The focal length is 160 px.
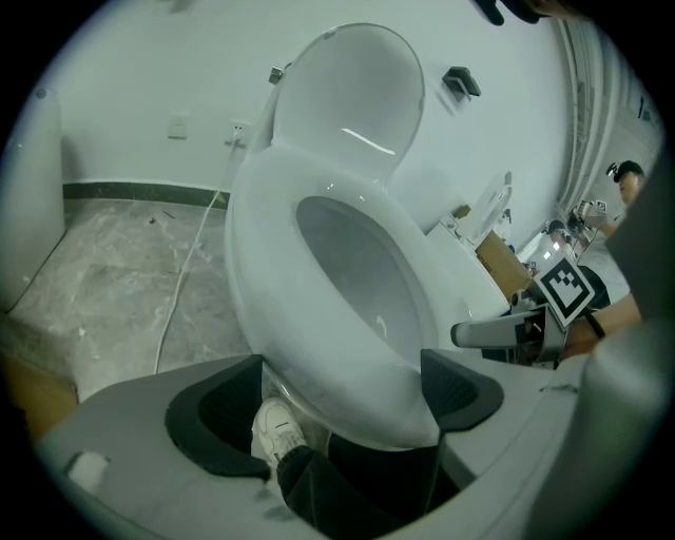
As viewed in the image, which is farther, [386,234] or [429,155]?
[429,155]

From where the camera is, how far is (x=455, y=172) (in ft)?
2.546

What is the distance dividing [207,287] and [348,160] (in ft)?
1.805

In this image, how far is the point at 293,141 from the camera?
10.57 inches

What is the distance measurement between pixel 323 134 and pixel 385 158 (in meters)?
0.177

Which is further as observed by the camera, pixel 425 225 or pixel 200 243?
pixel 425 225

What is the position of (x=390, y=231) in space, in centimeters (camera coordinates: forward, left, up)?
(31.4, -10.4, 8.1)

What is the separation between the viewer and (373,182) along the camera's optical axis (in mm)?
388

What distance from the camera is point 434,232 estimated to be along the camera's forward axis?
0.861m

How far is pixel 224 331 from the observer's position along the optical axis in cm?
38.0

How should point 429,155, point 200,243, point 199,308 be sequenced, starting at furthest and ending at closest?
point 429,155, point 200,243, point 199,308

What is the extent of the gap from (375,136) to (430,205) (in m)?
0.829

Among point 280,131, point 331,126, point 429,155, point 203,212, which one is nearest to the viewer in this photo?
point 280,131

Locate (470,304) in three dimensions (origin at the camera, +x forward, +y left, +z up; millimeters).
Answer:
(706, -702, -180)

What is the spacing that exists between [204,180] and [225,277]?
44.6 centimetres

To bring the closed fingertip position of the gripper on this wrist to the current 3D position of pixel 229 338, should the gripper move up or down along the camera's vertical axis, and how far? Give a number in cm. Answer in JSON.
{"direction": "down", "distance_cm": 13.7}

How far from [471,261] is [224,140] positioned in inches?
48.93

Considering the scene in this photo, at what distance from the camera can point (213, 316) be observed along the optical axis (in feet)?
1.263

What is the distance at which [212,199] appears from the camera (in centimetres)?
56.6

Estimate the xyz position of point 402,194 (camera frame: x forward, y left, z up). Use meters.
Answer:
(0.844, -0.363, 0.447)

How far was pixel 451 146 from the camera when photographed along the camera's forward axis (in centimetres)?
63.4

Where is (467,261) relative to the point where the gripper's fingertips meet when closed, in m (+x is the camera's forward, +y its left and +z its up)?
(0.609, -0.674, 0.107)

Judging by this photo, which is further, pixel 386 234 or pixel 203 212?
pixel 203 212

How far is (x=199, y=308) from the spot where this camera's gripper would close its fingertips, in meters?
0.501

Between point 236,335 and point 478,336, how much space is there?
0.525 metres

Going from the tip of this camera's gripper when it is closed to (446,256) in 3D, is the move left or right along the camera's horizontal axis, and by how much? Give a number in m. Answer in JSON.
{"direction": "right", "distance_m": 0.598}

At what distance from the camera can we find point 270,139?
9.66 inches
